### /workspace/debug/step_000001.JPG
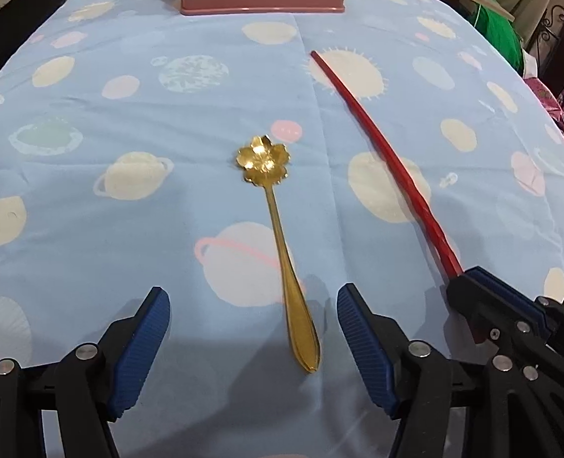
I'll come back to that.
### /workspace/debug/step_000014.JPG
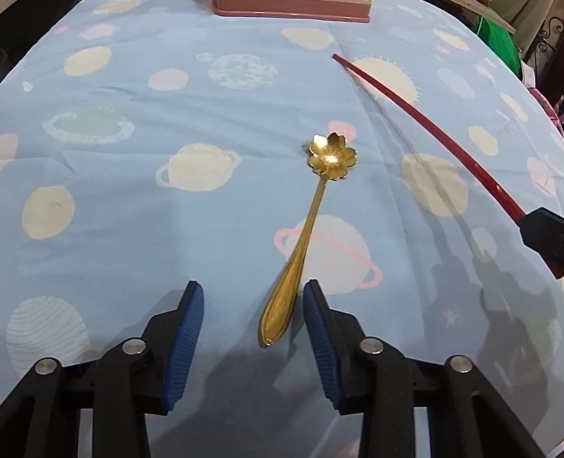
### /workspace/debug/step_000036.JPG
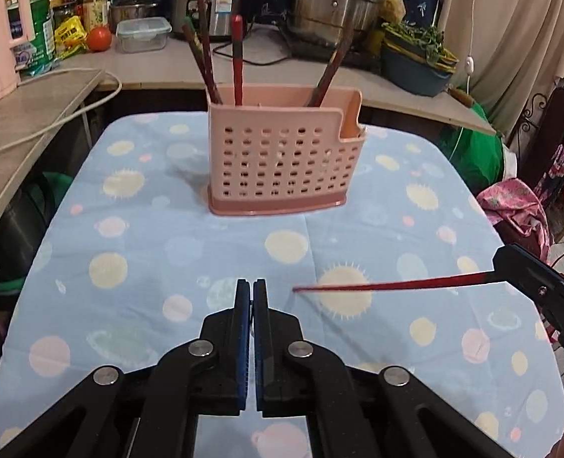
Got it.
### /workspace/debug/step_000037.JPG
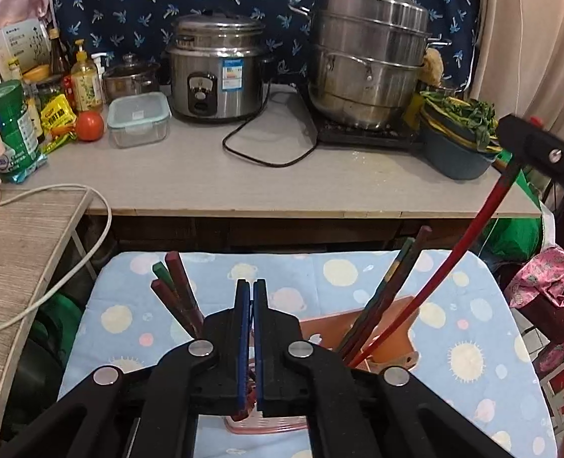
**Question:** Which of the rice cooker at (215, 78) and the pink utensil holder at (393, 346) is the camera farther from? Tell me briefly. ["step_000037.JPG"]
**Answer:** The rice cooker is further away.

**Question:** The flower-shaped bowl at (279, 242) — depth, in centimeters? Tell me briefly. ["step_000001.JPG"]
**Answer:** Maybe 14.9 centimeters.

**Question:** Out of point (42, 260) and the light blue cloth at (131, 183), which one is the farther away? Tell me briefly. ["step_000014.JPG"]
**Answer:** The light blue cloth at (131, 183) is the more distant one.

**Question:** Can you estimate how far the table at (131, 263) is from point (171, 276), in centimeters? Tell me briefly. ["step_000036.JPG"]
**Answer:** It comes to 4.9 centimeters.

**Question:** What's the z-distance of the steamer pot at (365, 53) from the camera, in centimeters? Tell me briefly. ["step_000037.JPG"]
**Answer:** Approximately 54.1 centimeters.

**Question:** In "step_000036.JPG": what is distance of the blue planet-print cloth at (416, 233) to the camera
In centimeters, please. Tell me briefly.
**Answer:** 40.5 centimeters.

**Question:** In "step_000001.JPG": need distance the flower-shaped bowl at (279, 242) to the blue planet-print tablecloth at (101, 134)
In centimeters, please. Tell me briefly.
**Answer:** That's roughly 13.3 centimeters.

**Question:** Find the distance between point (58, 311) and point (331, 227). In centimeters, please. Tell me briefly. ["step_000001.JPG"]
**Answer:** I'd say 14.4 centimeters.

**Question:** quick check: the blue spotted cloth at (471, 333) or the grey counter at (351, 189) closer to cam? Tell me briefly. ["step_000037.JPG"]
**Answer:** The nearer one is the blue spotted cloth.

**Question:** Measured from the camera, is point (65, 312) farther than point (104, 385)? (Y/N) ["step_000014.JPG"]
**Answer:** Y

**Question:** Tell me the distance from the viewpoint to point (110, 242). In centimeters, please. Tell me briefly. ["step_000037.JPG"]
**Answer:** Close to 63.2 centimeters.

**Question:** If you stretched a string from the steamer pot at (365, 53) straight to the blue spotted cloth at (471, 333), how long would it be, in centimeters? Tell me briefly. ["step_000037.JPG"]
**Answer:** That's roughly 55.1 centimeters.

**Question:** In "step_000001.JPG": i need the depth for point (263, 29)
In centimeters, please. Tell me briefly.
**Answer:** The depth is 24.2 centimeters.

